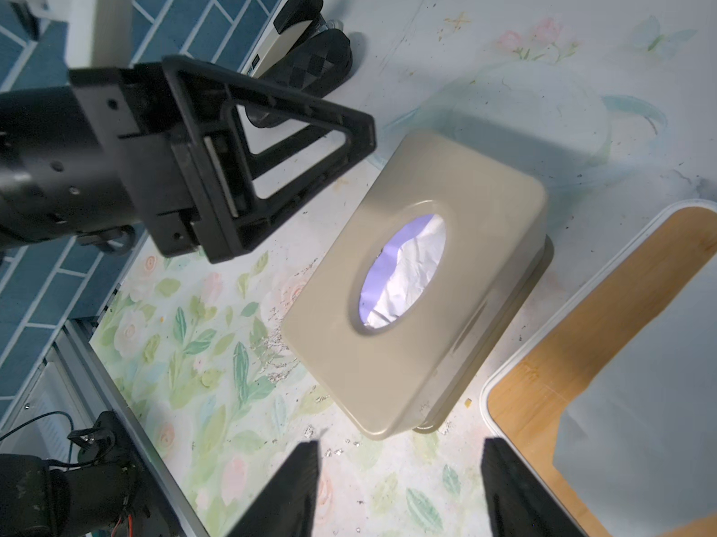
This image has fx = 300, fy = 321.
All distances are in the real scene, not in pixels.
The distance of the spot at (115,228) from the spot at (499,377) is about 8.7 inches.
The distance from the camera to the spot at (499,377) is 7.2 inches.
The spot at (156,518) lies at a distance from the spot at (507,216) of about 17.9 inches.
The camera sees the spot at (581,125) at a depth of 10.1 inches.
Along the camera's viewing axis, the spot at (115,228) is 6.3 inches out.
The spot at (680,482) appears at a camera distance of 3.9 inches.
